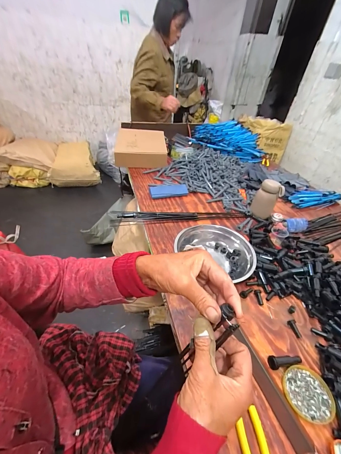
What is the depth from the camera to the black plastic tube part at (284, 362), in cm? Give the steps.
Opposite edges: (267, 362), (301, 362)
Physical size parallel to the image plane: about 6.9 cm
Size in the image = 301 - 267 = 34 px
Focal length: about 200 px
Distance = focal length * physical size / size in the image = 200 * 6.9 / 34 = 40.6 cm
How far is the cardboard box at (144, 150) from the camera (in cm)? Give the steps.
Opposite edges: (114, 149), (167, 149)
Physical size parallel to the image plane: about 30.1 cm
Size in the image = 167 - 114 = 53 px
Distance = focal length * physical size / size in the image = 200 * 30.1 / 53 = 113.6 cm
